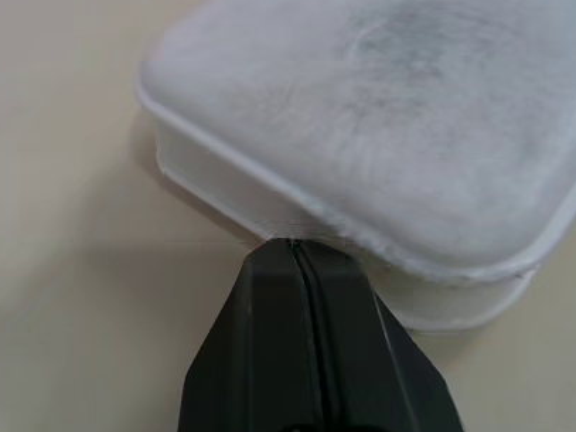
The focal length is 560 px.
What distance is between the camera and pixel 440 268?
0.084 metres

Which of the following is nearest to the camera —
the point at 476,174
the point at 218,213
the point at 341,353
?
the point at 341,353

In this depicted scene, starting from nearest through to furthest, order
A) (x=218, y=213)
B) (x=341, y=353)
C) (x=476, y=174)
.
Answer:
(x=341, y=353), (x=476, y=174), (x=218, y=213)

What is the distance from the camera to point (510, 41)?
10.6 centimetres

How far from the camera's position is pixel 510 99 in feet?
0.319

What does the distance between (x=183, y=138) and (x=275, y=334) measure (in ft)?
0.168

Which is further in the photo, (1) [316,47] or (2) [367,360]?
(1) [316,47]

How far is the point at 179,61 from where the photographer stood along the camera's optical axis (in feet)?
0.338

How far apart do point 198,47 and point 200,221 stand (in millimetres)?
38

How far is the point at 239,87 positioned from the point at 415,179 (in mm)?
35

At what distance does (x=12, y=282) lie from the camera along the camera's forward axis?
12.0cm

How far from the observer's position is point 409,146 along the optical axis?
3.57 inches

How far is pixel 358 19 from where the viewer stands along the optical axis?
4.32 inches

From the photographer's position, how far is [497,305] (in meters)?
0.103

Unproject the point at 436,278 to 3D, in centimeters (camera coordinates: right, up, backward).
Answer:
(2.2, -0.9, -8.5)

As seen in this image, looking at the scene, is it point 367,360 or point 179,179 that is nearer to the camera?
point 367,360

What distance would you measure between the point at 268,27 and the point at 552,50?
2.08 inches

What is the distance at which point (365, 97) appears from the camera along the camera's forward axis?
0.098 metres

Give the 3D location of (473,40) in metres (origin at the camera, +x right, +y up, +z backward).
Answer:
(0.034, 0.033, -0.106)

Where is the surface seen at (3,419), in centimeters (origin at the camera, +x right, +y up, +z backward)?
(-5.4, -3.9, -10.3)

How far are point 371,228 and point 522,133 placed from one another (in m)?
0.030

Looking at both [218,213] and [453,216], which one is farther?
[218,213]
